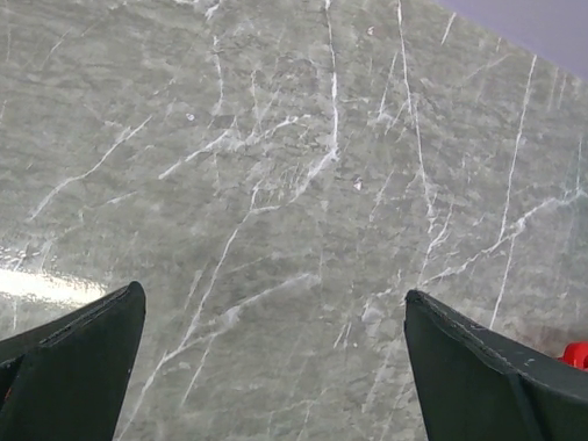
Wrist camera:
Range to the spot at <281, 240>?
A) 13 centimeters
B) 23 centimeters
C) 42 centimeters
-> C
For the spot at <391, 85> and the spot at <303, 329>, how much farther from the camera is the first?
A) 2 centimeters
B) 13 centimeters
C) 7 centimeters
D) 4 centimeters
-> B
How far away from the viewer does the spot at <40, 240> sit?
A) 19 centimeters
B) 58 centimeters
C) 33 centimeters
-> C
